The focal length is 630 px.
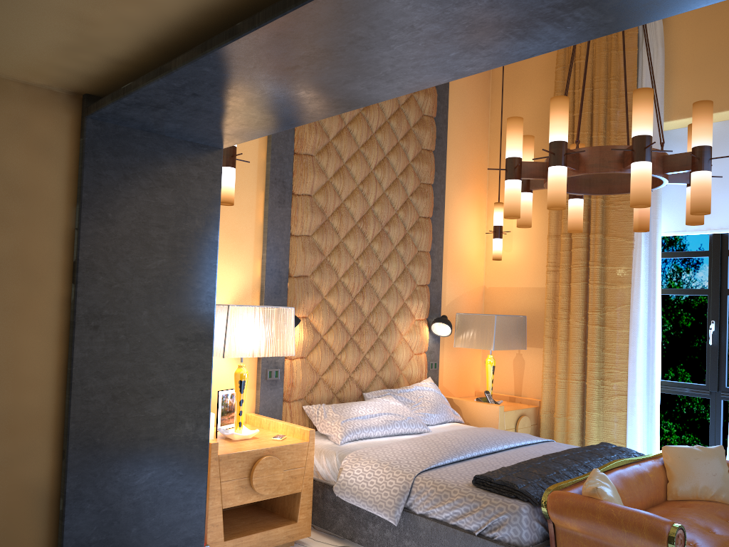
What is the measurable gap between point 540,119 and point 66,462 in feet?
16.2

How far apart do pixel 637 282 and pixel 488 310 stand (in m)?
1.53

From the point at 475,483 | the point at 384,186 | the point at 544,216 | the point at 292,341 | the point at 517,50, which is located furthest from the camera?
the point at 544,216

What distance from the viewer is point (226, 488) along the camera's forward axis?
3.39m

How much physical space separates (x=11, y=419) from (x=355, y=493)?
1.98 m

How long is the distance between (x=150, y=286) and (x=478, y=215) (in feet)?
13.5

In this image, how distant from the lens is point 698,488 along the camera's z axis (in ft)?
11.9

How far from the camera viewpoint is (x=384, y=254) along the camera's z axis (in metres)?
5.07

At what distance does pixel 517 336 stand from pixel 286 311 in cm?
246

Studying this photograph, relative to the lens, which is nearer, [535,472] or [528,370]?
[535,472]

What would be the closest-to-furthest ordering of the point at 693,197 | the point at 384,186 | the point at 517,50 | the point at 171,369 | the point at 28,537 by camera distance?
the point at 517,50
the point at 28,537
the point at 171,369
the point at 693,197
the point at 384,186

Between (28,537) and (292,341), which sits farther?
(292,341)

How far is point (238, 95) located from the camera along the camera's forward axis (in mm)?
2024

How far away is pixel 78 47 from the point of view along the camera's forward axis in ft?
6.29

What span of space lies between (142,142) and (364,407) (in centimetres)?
269

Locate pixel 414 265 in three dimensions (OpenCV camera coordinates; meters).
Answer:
(0.42, -0.18, 5.33)

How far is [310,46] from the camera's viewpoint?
162 cm

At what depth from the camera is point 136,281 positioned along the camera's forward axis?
2.48 m

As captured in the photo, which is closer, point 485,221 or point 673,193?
point 673,193

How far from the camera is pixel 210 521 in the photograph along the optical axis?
332 cm

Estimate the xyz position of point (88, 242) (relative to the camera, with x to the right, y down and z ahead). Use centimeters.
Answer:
(-103, -16, 235)

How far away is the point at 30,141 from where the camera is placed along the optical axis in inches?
88.7

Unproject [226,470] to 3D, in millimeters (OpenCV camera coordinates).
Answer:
(-743, 985, 3387)
